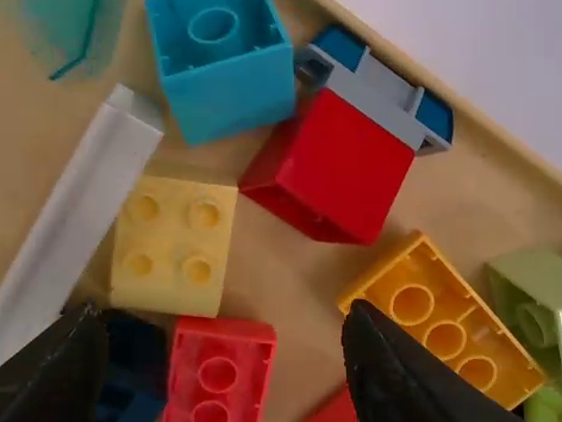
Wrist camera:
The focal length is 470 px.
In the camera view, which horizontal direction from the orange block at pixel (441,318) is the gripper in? Left.
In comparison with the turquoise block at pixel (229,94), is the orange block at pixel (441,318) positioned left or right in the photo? Right.
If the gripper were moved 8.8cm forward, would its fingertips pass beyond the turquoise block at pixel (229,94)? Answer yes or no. Yes.
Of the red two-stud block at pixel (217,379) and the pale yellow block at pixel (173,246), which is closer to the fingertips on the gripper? The pale yellow block.
